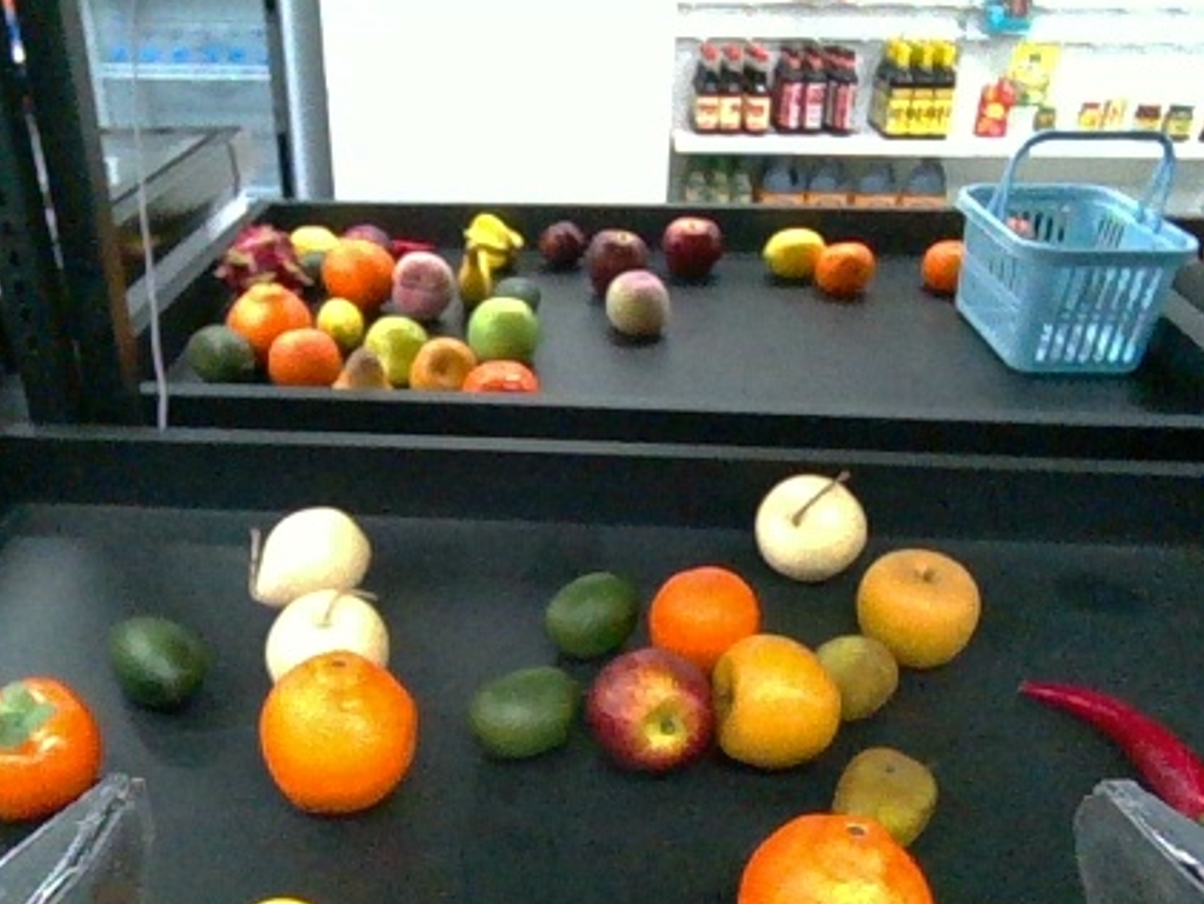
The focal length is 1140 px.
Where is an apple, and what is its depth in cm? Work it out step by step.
Position in the image: (653, 708)
Opposite edges: (587, 709), (710, 709)
Size in the image = 710 − 587 = 123 px
True size ≈ 7.9 cm
Distance = focal length × true size ÷ size in the image = 1140 × 7.9 ÷ 123 = 73.2 cm
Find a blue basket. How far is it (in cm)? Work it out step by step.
Position in the image: (1071, 267)
Opposite edges: (965, 253), (1196, 253)
Size in the image = 1196 − 965 = 231 px
True size ≈ 27.4 cm
Distance = focal length × true size ÷ size in the image = 1140 × 27.4 ÷ 231 = 135.2 cm
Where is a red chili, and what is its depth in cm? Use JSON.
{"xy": [1142, 739], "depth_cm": 74.4}
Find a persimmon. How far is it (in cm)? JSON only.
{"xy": [21, 750], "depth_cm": 67.9}
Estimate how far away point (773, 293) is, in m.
1.648
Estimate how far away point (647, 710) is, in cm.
71.9
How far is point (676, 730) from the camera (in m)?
0.718
